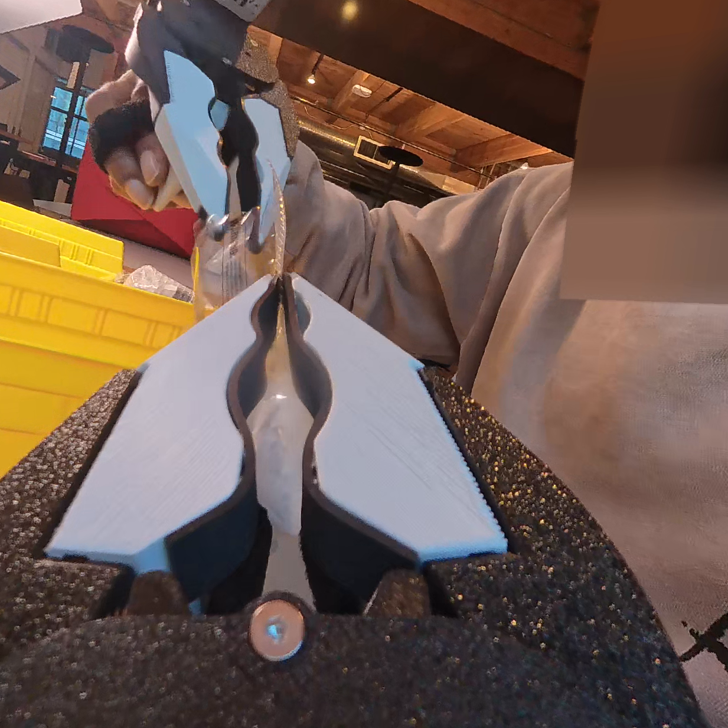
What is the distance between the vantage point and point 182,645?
0.051 m

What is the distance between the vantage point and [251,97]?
0.767 ft

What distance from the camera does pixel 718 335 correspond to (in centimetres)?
26.4

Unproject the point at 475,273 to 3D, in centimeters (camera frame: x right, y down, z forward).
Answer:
(9.4, -8.4, 44.3)

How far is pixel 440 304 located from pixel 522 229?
0.325 ft

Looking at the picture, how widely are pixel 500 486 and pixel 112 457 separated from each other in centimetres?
6.1

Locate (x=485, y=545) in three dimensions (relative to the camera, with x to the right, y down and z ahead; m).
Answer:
(0.015, 0.024, 0.070)

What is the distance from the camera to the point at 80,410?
3.11 inches

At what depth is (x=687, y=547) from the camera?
25.1cm

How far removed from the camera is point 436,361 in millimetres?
500

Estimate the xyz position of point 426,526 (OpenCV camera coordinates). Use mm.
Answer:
(8, 22, 71)

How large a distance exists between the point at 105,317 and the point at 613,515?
40.0cm

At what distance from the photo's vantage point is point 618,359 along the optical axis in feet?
0.988

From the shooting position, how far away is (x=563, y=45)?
3943 millimetres

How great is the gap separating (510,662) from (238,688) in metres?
0.028

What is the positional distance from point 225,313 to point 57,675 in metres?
0.076

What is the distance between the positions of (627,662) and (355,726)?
33 millimetres

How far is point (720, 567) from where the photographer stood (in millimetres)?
239
